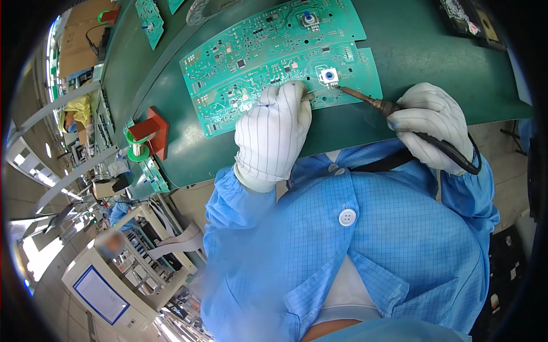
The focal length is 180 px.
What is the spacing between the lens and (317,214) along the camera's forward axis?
19.7cm

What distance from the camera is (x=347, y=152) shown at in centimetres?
29.3

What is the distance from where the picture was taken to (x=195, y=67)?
23.4 centimetres

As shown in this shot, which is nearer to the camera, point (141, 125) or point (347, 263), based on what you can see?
point (347, 263)

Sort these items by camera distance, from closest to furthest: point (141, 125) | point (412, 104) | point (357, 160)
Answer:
point (412, 104)
point (357, 160)
point (141, 125)

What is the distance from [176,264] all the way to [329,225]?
131.5cm

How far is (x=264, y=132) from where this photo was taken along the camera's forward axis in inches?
7.19

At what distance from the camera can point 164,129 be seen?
1.233ft

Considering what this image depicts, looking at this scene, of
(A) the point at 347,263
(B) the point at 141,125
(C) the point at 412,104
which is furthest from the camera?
(B) the point at 141,125

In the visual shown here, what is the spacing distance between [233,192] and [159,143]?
0.345 meters

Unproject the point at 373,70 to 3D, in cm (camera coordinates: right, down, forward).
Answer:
(12.2, -13.3, 16.2)

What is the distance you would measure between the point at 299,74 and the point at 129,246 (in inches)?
49.88

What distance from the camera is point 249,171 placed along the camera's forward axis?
0.212 m

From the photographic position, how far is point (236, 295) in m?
0.180

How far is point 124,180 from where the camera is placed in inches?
32.44

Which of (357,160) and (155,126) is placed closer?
(357,160)

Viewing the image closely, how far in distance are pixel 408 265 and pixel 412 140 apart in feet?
0.439

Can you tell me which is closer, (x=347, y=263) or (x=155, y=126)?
(x=347, y=263)

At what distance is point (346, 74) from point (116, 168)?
1.025m

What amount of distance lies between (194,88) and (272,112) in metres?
0.182

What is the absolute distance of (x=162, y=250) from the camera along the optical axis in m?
0.927

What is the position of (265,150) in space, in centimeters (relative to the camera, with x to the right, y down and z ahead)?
(-1.1, -3.0, 19.2)

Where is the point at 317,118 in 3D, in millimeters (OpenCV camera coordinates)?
(65, -90, 247)
